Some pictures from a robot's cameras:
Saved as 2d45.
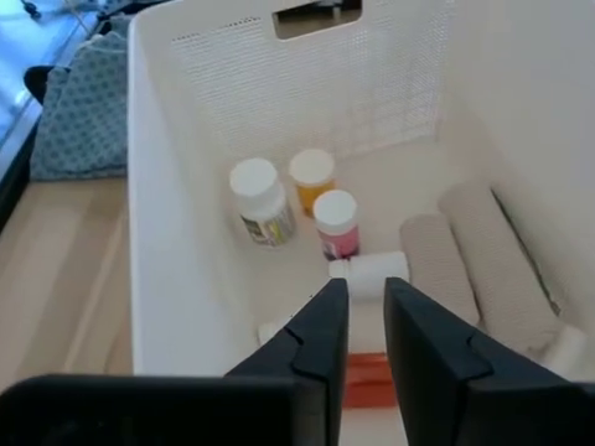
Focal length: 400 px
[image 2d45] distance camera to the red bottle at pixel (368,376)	31.7 cm
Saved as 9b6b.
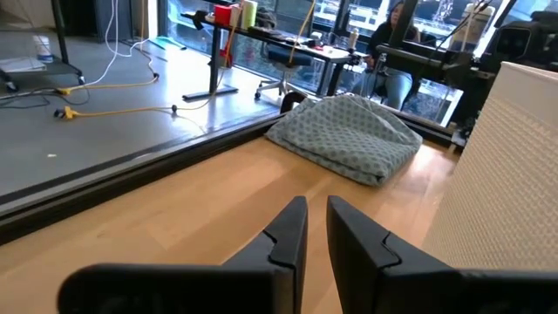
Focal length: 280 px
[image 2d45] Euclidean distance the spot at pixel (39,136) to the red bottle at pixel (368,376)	51.7 cm
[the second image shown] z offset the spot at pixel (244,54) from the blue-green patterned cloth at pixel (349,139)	348.7 cm
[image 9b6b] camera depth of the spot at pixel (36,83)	237.4 cm
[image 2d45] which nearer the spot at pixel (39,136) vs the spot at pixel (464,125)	the spot at pixel (464,125)
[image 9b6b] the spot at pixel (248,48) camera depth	393.7 cm
